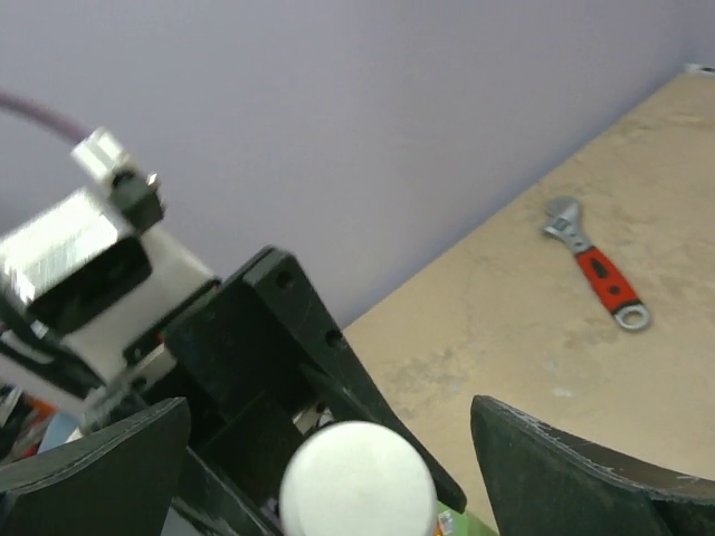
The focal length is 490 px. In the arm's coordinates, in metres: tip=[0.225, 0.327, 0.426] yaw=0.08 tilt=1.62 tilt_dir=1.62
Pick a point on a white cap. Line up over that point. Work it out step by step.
White cap: at (355, 491)
Spot straight below the gripper: (432, 486)
Gap right in the image ≈ 0.002 m
Gap up in the image ≈ -0.026 m
Image right, in the arm's axes = (cos(yaw), sin(yaw)) = (cos(0.08), sin(0.08)) = (0.997, 0.080)
Image up, in the arm's axes = (-sin(yaw), cos(yaw)) = (-0.080, 0.997)
Move = gap right * image right + gap up * image up = 0.002 * (0.997, 0.080) + (-0.026) * (-0.080, 0.997) = (0.004, -0.026) m
Target = tip + move = (0.225, 0.327) + (0.004, -0.026) = (0.229, 0.301) m
Distance to move = sqrt(0.004^2 + (-0.026)^2) = 0.026 m
Lined up to begin with (within 0.02 m)? 0.026 >= 0.02, so no
